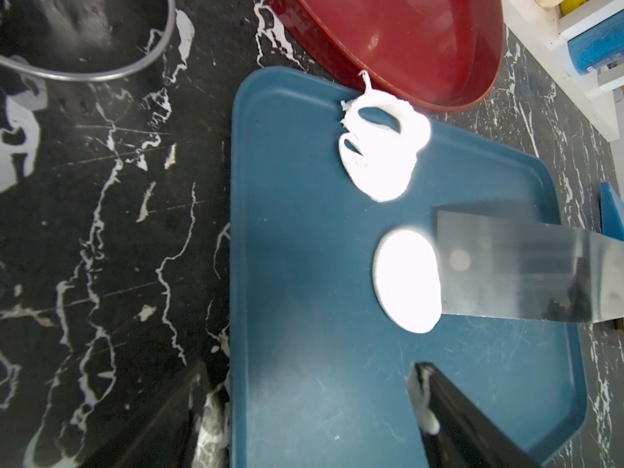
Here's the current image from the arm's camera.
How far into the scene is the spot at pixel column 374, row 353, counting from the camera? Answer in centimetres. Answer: Approx. 16.7 centimetres.
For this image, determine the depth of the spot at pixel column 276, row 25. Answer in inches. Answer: Approx. 6.5 inches.
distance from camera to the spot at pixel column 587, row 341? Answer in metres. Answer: Approx. 0.338 metres.
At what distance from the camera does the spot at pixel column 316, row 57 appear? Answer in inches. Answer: Approx. 6.8 inches.
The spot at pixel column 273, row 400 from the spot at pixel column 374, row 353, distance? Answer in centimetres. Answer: Approx. 6.8 centimetres.
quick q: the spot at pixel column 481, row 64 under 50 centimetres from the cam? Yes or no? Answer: Yes.
